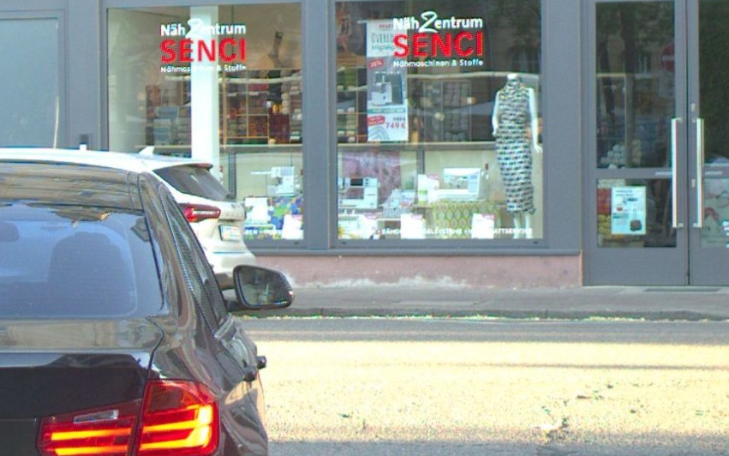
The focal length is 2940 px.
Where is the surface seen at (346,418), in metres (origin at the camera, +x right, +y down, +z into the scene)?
(-0.09, 0.94, 14.55)

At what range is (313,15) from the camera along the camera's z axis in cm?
3226

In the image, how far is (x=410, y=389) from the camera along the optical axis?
52.8 feet

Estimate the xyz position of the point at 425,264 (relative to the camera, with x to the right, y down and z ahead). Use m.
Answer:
(0.58, 0.35, 28.40)

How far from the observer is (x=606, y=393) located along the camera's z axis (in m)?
15.8

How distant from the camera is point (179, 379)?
22.7 ft

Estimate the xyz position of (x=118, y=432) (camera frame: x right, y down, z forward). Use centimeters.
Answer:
(-57, 47, 678)

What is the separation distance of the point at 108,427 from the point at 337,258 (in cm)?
2190

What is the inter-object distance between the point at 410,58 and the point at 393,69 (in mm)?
236

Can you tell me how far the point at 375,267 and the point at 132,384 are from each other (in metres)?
21.8

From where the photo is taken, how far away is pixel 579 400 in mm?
15244

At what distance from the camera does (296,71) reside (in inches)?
1261

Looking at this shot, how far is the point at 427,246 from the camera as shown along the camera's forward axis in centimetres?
2846

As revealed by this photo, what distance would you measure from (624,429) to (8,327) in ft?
23.8

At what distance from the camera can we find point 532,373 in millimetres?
17001

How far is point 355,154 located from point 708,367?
11526mm

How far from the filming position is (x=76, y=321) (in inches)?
273

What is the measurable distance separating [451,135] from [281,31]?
2417 millimetres
